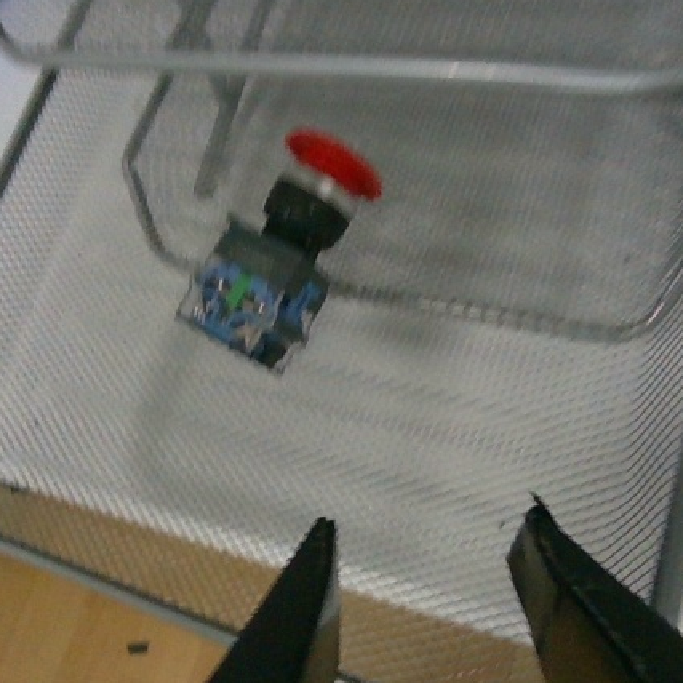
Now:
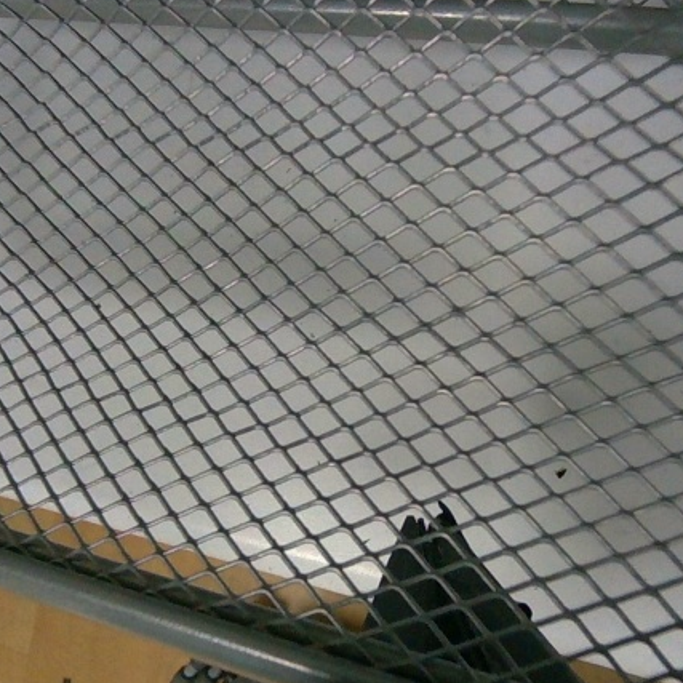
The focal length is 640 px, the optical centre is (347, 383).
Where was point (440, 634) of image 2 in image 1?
on the gripper
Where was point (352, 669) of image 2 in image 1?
on the gripper
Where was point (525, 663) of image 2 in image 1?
on the gripper
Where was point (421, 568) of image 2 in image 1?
on the gripper
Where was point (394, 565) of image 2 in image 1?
on the gripper
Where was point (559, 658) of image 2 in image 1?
on the gripper
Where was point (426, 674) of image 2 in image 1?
on the gripper
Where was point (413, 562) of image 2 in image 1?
on the gripper
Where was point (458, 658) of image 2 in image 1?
on the gripper
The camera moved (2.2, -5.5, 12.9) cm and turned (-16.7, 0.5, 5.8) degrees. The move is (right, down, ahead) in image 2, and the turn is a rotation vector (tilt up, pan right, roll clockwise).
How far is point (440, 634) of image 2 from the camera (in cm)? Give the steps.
In image 1: it moves with the camera, so can't triangulate
Depth by eye ≈ 7.2 cm
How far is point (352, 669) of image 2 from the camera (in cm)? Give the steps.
In image 1: it moves with the camera, so can't triangulate
Depth by eye ≈ 6.8 cm
